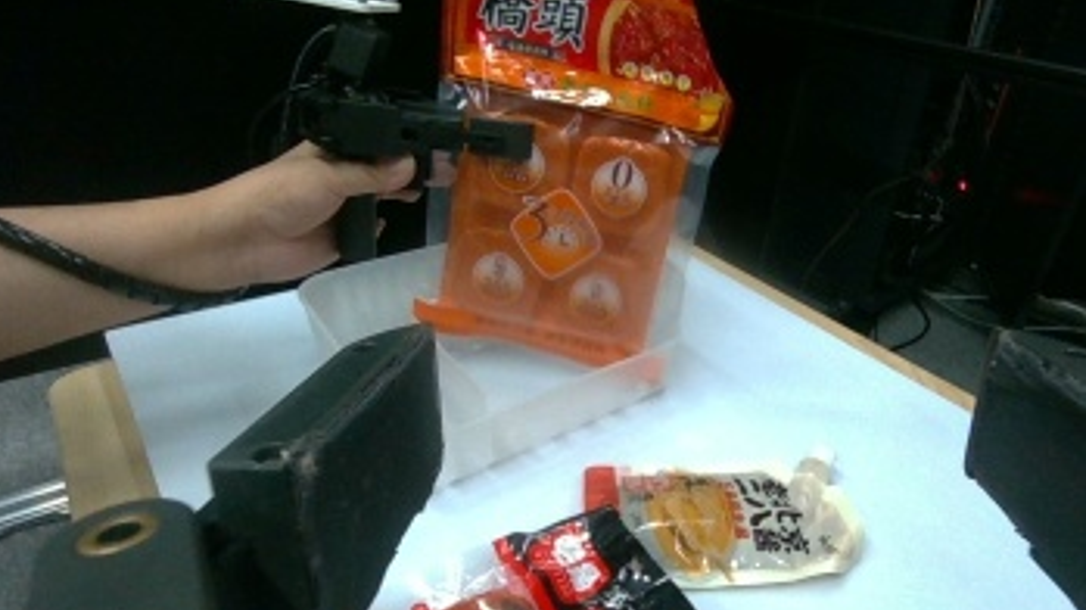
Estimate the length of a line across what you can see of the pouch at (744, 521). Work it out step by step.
Actual size: about 13.8 cm
Edges: (631, 527), (858, 517)
Apparent size = sqrt((858 - 631)^2 + (527 - 517)^2) = 227 px
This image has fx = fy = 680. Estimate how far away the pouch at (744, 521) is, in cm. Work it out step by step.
Distance from the camera = focal length * actual size / apparent size = 680 * 13.8 / 227 = 41.3 cm
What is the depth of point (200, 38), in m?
1.013
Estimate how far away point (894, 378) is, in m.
0.556
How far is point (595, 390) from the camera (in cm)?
45.4
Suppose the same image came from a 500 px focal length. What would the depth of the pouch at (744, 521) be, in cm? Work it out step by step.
Distance from the camera = focal length * actual size / apparent size = 500 * 13.8 / 227 = 30.4 cm
